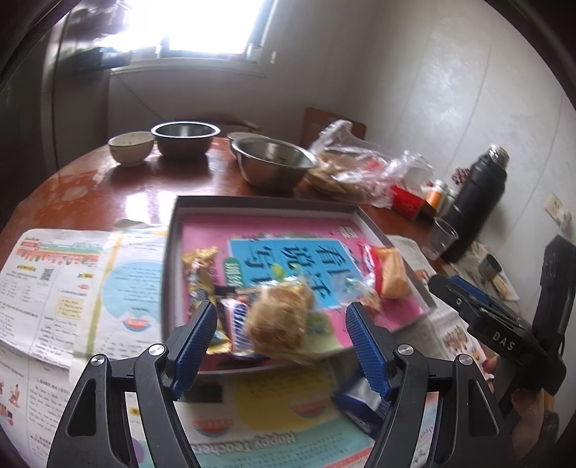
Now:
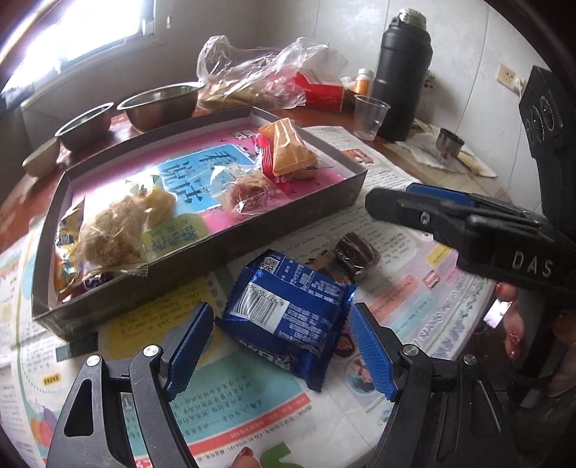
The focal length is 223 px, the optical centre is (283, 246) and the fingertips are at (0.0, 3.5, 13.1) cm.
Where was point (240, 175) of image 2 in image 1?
[363, 292]
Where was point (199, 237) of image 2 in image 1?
[327, 333]
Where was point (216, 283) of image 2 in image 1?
[331, 370]
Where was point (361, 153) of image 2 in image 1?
[426, 275]
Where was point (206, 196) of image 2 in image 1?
[327, 295]
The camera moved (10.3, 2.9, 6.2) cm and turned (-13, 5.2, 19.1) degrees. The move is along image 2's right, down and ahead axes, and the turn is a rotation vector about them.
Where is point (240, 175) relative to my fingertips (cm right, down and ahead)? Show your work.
In image 1: (363, 292)
Lens distortion: too large to triangulate
Depth ≈ 16.2 cm
Right of the camera ≈ -3.3 cm
Down from the camera ≈ -5.4 cm
From the fingertips = (right, down, depth) − fingertips = (-3.3, -5.4, 16.2) − (0.0, 3.5, 13.1) = (-3.3, -8.9, 3.1) cm
Between the fingers? no
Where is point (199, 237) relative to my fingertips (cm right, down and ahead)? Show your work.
In image 1: (327, 333)
Lens distortion: too large to triangulate
Depth ≈ 15.8 cm
Right of the camera ≈ -6.2 cm
Down from the camera ≈ -0.7 cm
From the fingertips = (right, down, depth) − fingertips = (-6.2, -0.7, 15.8) − (0.0, 3.5, 13.1) = (-6.2, -4.2, 2.7) cm
Between the fingers? no
